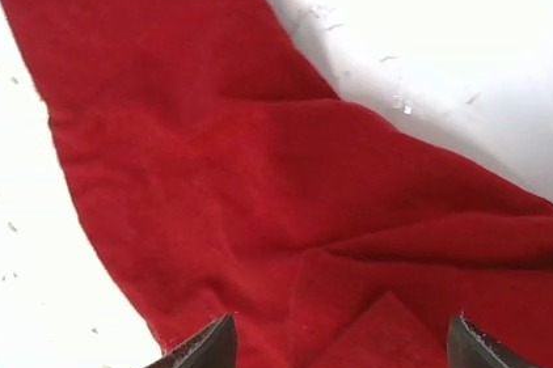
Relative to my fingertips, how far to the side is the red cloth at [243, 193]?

left by 0.041 metres

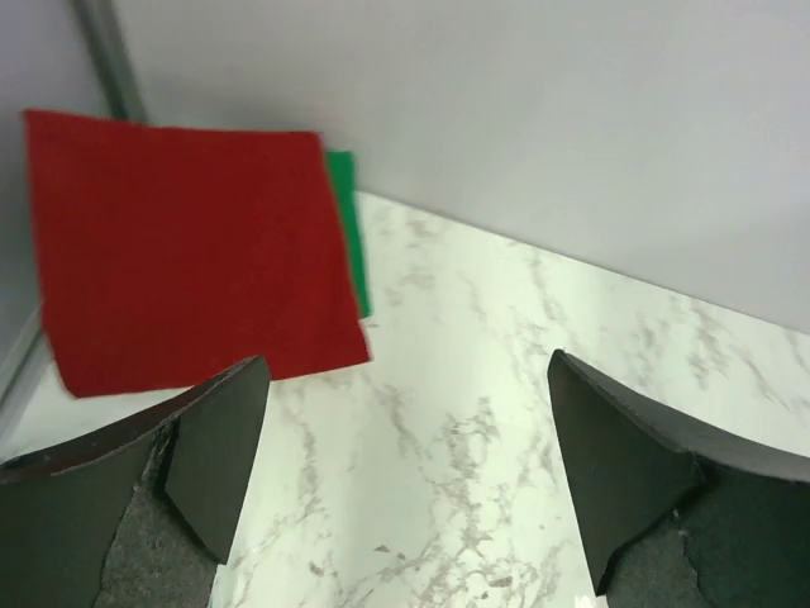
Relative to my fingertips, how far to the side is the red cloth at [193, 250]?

left by 0.169 metres

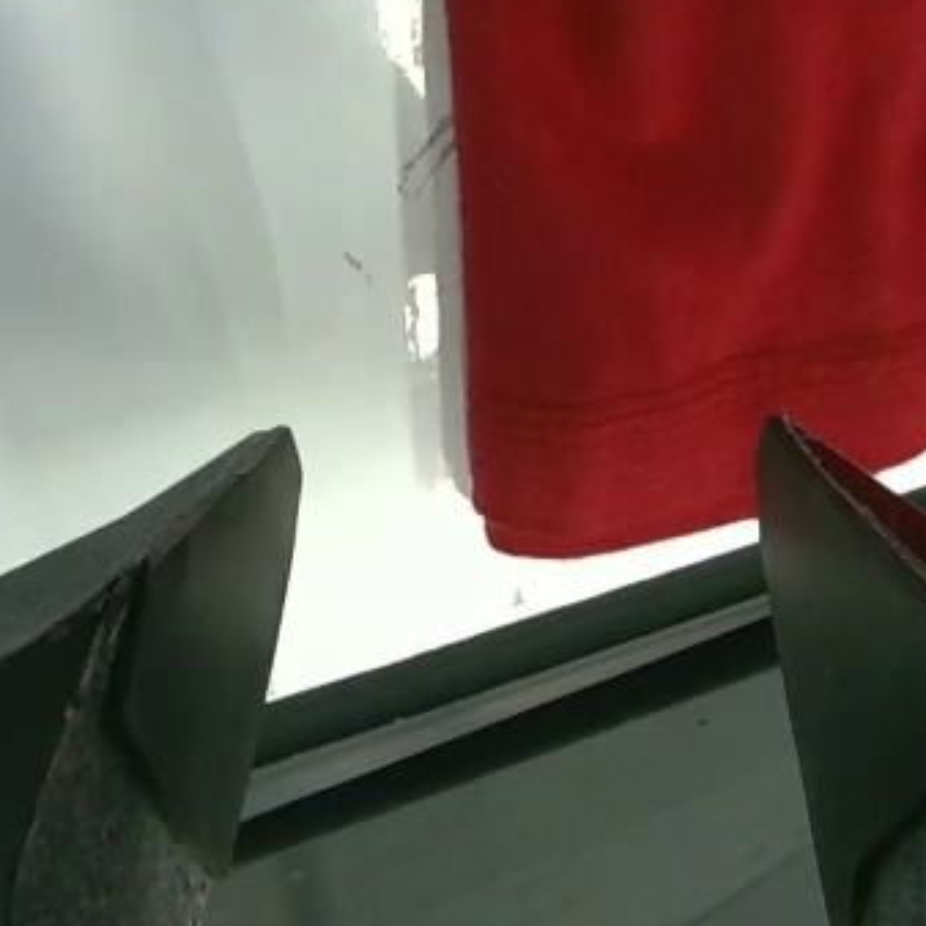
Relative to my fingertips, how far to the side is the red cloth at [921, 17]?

right by 0.063 metres

